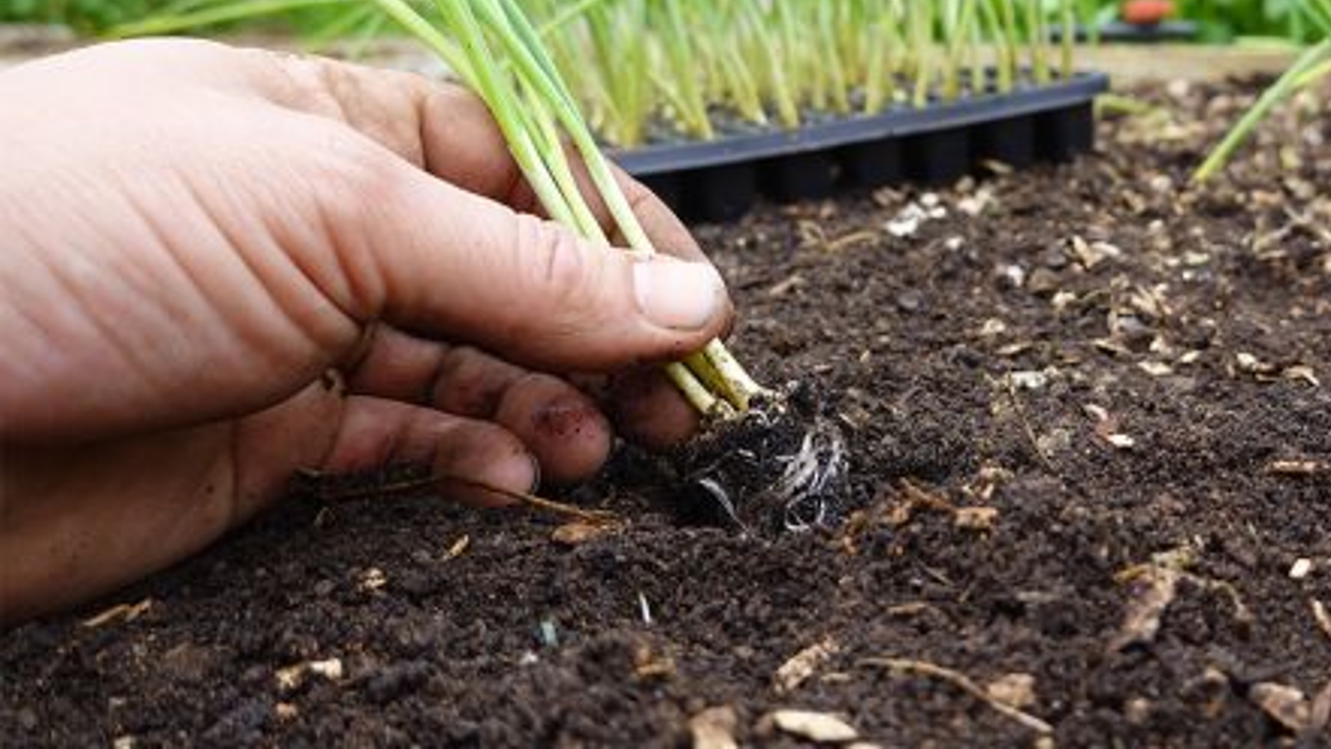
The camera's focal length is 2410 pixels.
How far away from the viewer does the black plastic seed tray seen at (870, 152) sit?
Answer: 132.0 centimetres
